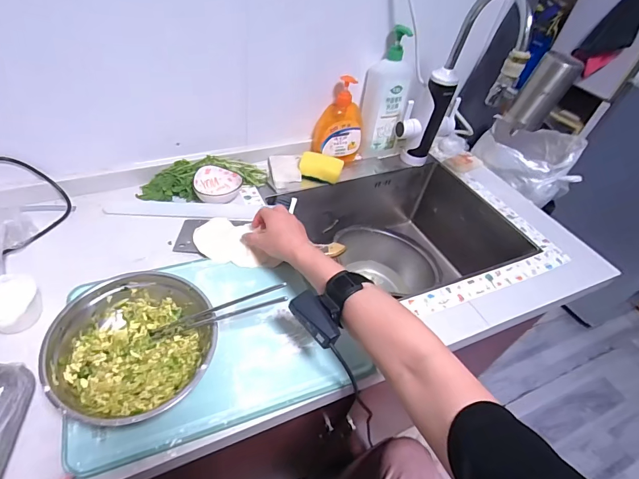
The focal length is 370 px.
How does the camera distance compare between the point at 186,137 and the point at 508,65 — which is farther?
the point at 186,137

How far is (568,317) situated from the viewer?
1634mm

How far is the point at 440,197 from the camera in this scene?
915 mm

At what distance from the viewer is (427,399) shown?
34.7cm

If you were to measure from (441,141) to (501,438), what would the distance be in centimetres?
76.8

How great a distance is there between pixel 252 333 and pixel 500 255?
57.2 cm

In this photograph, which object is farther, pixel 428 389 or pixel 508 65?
pixel 508 65

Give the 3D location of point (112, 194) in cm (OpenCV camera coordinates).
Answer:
(-40.3, -8.8, 68.1)

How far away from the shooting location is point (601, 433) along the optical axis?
133.6 cm

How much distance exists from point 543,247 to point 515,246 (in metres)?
0.050

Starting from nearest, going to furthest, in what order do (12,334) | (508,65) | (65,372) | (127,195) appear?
1. (65,372)
2. (12,334)
3. (508,65)
4. (127,195)

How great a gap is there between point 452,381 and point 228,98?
2.075 ft

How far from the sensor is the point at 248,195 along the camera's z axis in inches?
29.06

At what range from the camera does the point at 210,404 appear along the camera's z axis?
447 millimetres

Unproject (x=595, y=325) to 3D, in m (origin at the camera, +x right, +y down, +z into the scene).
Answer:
(1.095, 0.346, 1.616)

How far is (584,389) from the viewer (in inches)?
57.46

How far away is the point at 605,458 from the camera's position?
128.6 centimetres

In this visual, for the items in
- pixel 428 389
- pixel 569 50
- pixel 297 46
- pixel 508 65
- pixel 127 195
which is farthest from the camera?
pixel 569 50

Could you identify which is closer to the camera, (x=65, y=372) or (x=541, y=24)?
(x=65, y=372)

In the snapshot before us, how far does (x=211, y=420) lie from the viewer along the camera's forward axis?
436mm

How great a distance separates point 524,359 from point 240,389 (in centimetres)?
135.9

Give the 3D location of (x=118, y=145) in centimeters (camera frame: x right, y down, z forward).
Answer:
(-37.6, -17.5, 65.4)

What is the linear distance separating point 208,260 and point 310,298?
0.726 ft
